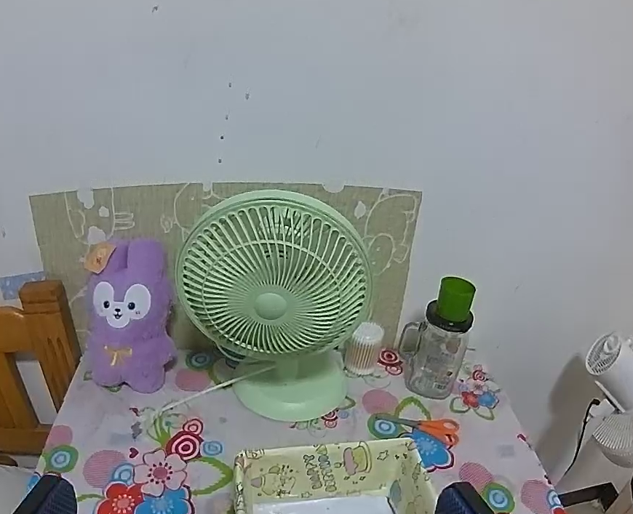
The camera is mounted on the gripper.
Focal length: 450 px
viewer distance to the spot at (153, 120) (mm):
576
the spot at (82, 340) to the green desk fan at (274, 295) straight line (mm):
430
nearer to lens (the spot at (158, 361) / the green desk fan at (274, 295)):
green desk fan at (274, 295)
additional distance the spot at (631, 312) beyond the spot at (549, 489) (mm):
362
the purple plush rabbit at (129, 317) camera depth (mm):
589
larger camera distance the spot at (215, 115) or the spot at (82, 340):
spot at (82, 340)
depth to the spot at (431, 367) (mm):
647
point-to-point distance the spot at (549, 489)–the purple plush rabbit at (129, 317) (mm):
652
